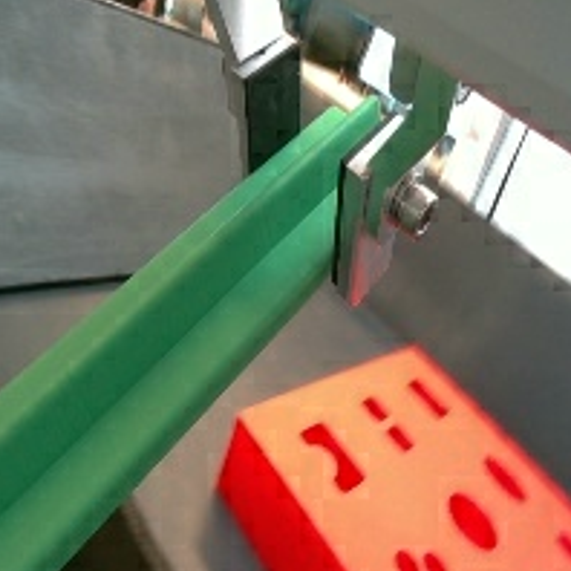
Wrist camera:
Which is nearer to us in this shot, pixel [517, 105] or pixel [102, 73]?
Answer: Pixel [517, 105]
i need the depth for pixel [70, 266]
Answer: 37.7 cm
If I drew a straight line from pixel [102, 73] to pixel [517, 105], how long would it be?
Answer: 44.0 cm
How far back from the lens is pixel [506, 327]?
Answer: 49.4 cm
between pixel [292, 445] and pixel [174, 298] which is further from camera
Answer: Pixel [292, 445]
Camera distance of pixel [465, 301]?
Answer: 51.9 cm
